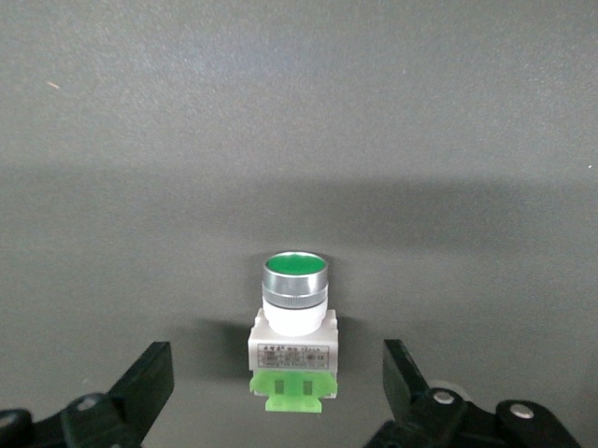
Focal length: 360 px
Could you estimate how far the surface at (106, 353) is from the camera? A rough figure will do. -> 18 centimeters.
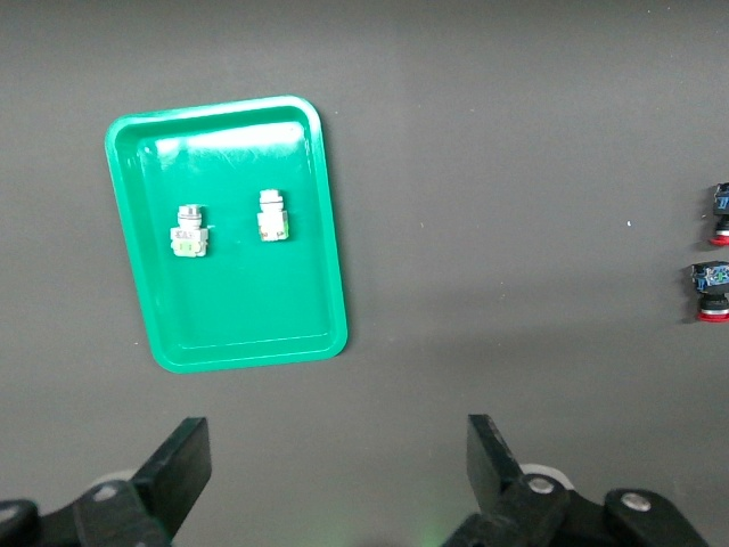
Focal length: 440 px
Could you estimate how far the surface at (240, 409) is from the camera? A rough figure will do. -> 63 centimeters.
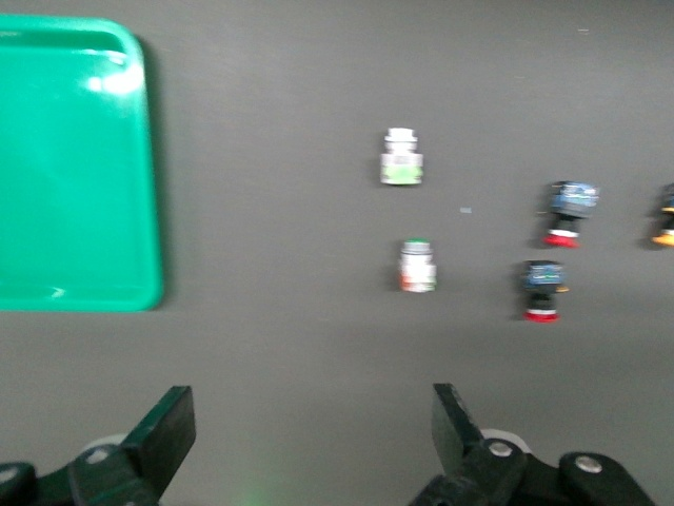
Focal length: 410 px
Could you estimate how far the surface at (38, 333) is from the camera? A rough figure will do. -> 54 centimeters.
